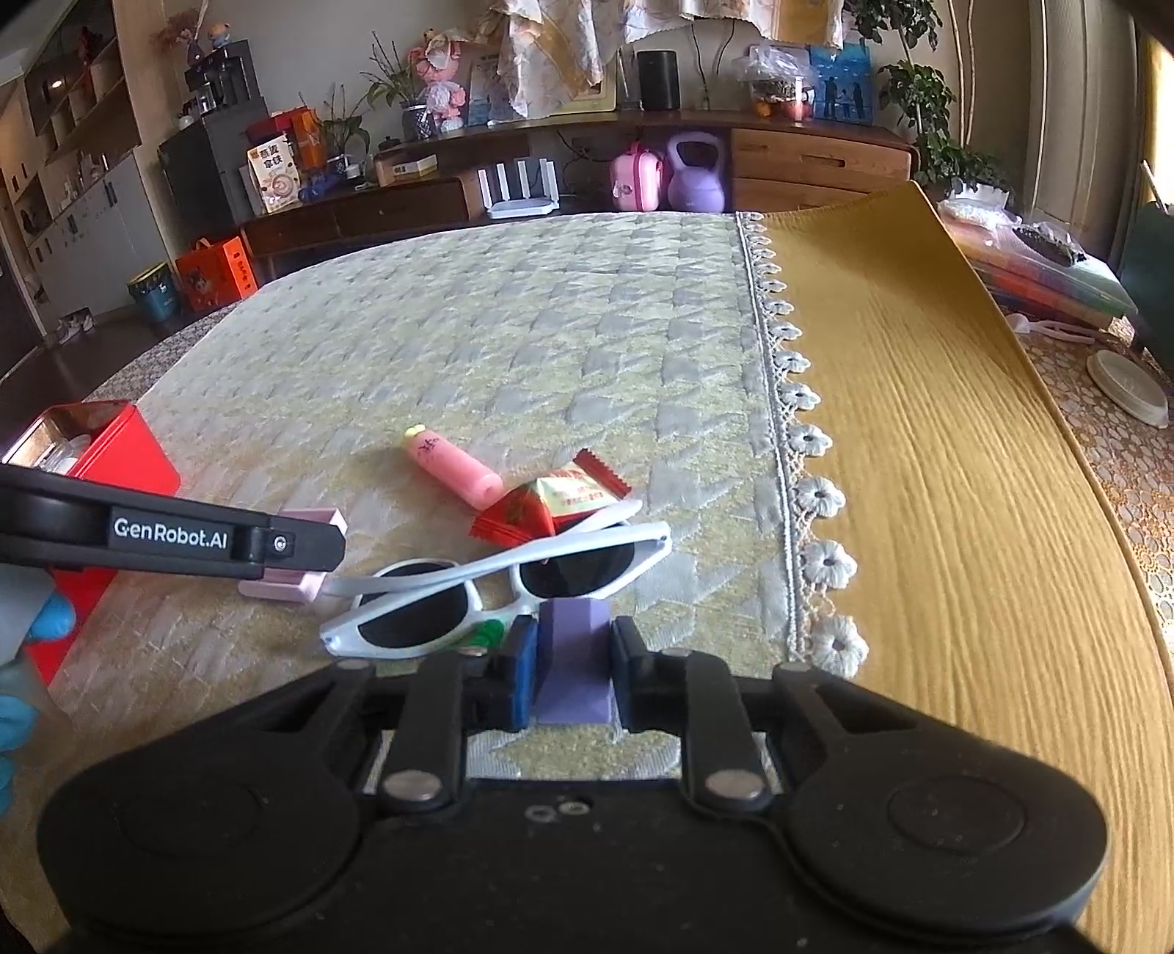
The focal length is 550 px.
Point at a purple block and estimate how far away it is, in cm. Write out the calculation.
Position in the image: (573, 661)
Opposite edges: (574, 599), (574, 725)
Apparent span = 725 - 599 = 126 px
Real span ≈ 3.2 cm
Depth = focal length * real span / apparent span = 550 * 3.2 / 126 = 14.0 cm
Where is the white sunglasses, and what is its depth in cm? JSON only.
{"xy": [418, 610], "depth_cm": 18.0}
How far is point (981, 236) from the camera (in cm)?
32.0
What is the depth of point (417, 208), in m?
1.617
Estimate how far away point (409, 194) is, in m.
1.583
